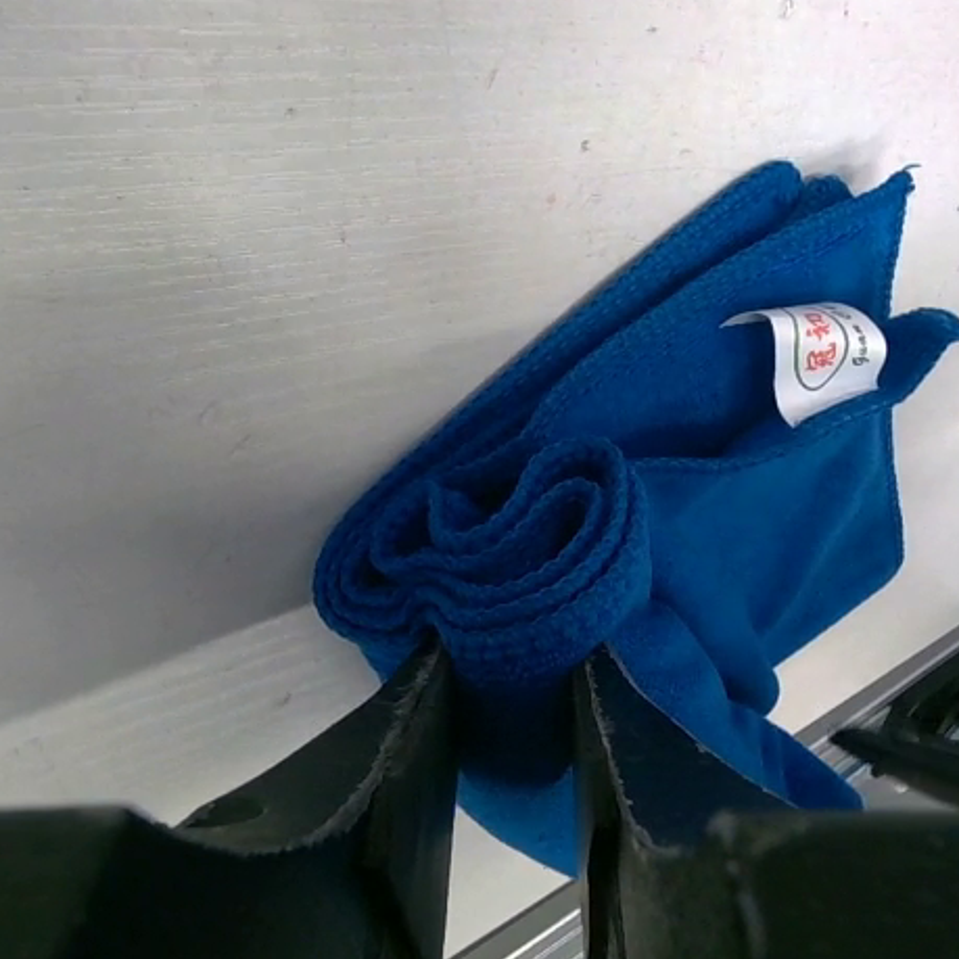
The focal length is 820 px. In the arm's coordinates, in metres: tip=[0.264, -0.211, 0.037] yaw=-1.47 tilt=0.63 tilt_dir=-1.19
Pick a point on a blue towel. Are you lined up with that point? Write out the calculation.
Blue towel: at (623, 496)
Spot straight below the gripper: (445, 547)
Offset right in the picture ≈ 0.016 m
Offset up in the picture ≈ 0.031 m
Picture right, in the arm's axes = (cos(yaw), sin(yaw)) = (cos(-1.47), sin(-1.47)) = (0.101, -0.995)
Picture up, in the arm's axes = (-sin(yaw), cos(yaw)) = (0.995, 0.101)
Move = offset right × picture right + offset up × picture up = 0.016 × (0.101, -0.995) + 0.031 × (0.995, 0.101) = (0.032, -0.013) m
New position = tip + move = (0.264, -0.211) + (0.032, -0.013) = (0.296, -0.224) m
Length of the move = √(0.032² + (-0.013)²) = 0.035 m
Lined up (within 0.02 m)? 0.035 ≥ 0.02, so no
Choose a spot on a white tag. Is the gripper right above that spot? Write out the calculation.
White tag: at (828, 343)
Spot straight below the gripper: (445, 547)
Offset right in the picture ≈ 0.073 m
Offset up in the picture ≈ 0.037 m
Picture right, in the arm's axes = (cos(yaw), sin(yaw)) = (cos(-1.47), sin(-1.47)) = (0.101, -0.995)
Picture up, in the arm's axes = (-sin(yaw), cos(yaw)) = (0.995, 0.101)
Move = offset right × picture right + offset up × picture up = 0.073 × (0.101, -0.995) + 0.037 × (0.995, 0.101) = (0.044, -0.069) m
New position = tip + move = (0.264, -0.211) + (0.044, -0.069) = (0.308, -0.280) m
Length of the move = √(0.044² + (-0.069)²) = 0.082 m
Lined up (within 0.02 m)? 0.082 ≥ 0.02, so no
